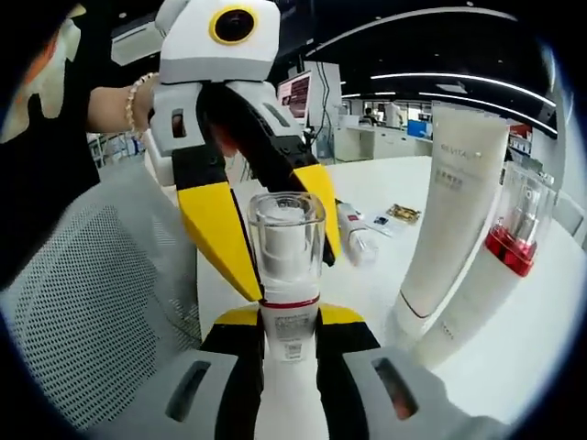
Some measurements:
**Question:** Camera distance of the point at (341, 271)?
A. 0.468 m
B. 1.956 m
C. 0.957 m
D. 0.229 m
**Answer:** D.

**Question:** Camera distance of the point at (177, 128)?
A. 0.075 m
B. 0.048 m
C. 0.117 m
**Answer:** A.

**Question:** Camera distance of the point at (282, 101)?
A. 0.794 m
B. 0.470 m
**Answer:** A.

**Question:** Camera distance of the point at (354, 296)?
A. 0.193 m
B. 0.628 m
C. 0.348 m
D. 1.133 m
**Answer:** A.

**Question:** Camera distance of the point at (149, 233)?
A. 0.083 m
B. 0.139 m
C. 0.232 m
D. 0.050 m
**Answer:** C.

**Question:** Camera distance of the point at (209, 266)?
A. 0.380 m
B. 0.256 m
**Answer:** B.

